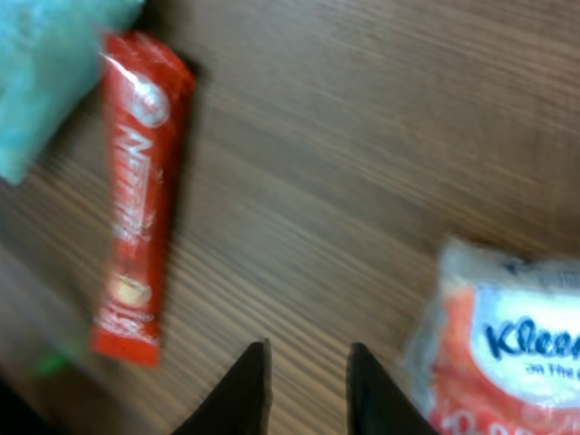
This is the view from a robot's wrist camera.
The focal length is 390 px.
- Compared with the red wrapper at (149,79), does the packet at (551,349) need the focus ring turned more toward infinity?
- No.
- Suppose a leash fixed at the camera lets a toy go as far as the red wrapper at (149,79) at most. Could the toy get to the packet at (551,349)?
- Yes.
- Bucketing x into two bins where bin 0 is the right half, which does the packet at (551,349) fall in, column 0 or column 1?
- Column 0.
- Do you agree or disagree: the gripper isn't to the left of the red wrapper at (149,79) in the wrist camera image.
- Agree.
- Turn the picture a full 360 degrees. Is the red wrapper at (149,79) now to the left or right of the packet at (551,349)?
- Left.
